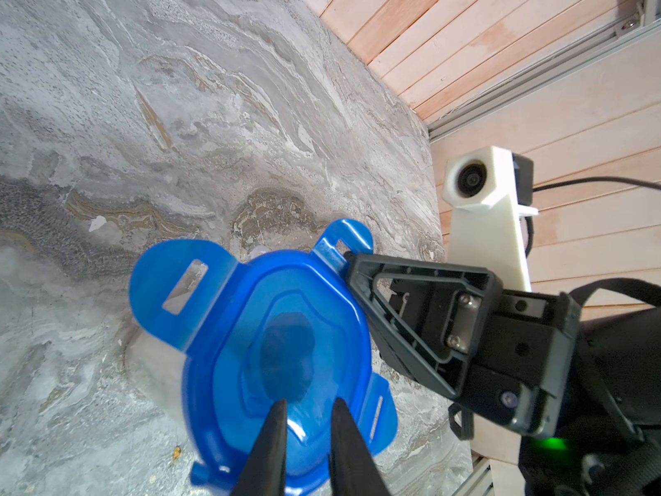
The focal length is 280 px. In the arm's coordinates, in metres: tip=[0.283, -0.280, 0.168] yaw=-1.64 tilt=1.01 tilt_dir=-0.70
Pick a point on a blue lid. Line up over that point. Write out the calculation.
Blue lid: pixel (253, 358)
Spot straight below the gripper: (295, 408)
Gap right in the image ≈ -0.017 m
Gap up in the image ≈ 0.017 m
Image right, in the arm's axes = (cos(yaw), sin(yaw)) = (cos(-1.64), sin(-1.64)) = (-0.069, -0.998)
Image up, in the arm's axes = (-sin(yaw), cos(yaw)) = (0.998, -0.069)
Move = gap right × image right + gap up × image up = -0.017 × (-0.069, -0.998) + 0.017 × (0.998, -0.069) = (0.018, 0.016) m
Target = tip + move = (0.283, -0.280) + (0.018, 0.016) = (0.301, -0.264) m
Distance to move = √(0.018² + 0.016²) = 0.024 m
Already lined up (within 0.02 m)? 0.024 ≥ 0.02, so no
